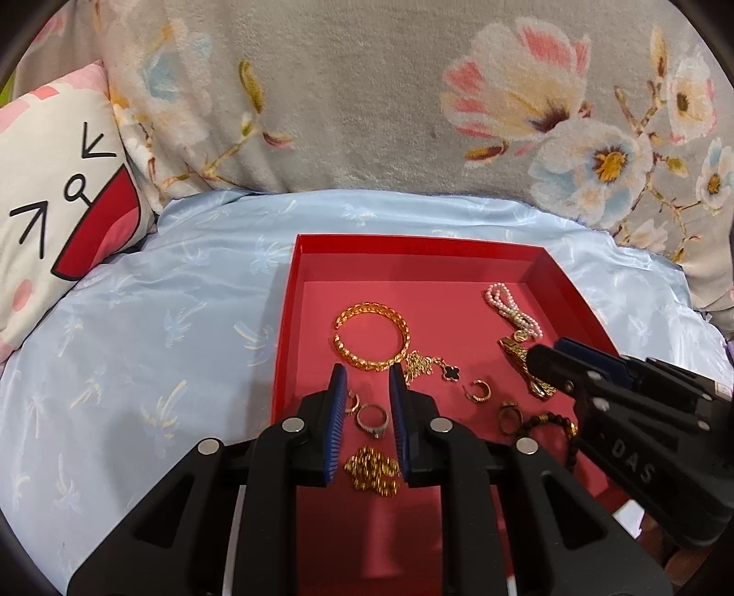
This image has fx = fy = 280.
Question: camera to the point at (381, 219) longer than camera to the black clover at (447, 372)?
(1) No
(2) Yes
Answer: (2) Yes

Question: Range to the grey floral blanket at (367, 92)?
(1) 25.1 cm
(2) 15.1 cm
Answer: (1) 25.1 cm

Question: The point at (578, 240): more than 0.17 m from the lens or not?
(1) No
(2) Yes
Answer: (2) Yes

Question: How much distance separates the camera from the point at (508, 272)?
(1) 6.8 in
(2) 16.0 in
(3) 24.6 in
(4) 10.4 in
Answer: (4) 10.4 in

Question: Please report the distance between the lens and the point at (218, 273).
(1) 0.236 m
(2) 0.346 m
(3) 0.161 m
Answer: (1) 0.236 m

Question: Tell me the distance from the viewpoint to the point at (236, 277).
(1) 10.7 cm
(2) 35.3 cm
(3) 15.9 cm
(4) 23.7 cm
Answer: (4) 23.7 cm

